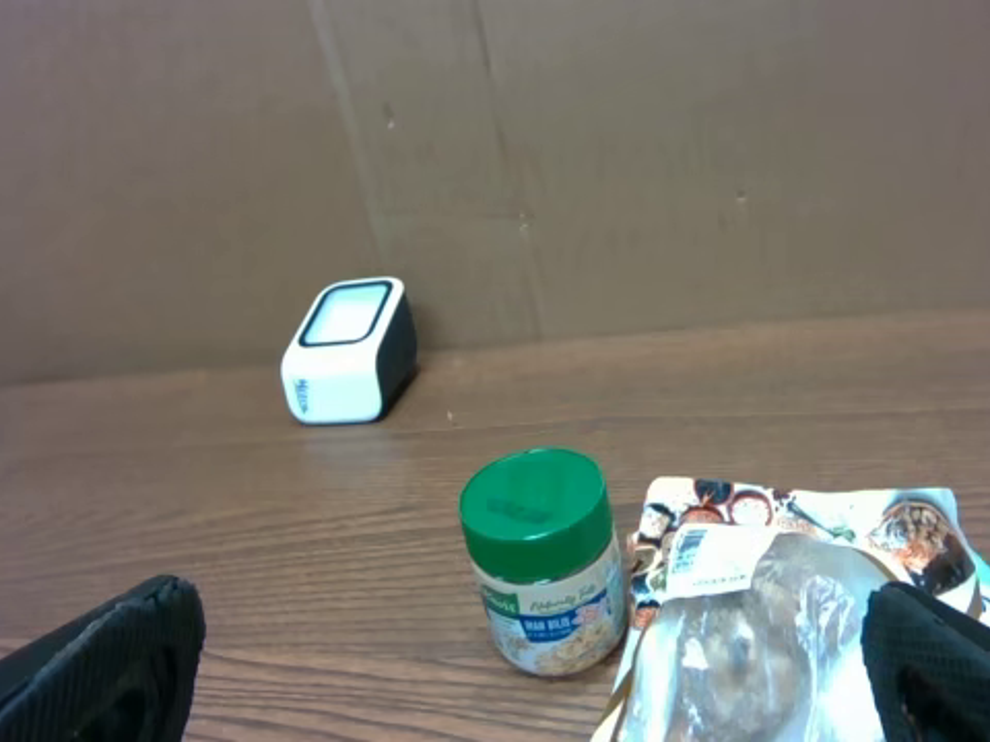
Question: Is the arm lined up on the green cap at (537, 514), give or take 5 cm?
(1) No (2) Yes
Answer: 1

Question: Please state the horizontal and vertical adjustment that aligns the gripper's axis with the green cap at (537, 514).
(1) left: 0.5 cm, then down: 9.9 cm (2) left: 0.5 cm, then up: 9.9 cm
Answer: 1

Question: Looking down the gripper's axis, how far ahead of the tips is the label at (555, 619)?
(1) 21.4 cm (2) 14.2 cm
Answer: 2

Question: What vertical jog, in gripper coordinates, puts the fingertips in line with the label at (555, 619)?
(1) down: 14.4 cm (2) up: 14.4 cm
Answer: 1

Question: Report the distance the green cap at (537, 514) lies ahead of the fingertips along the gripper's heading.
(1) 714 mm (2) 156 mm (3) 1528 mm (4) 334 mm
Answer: 2

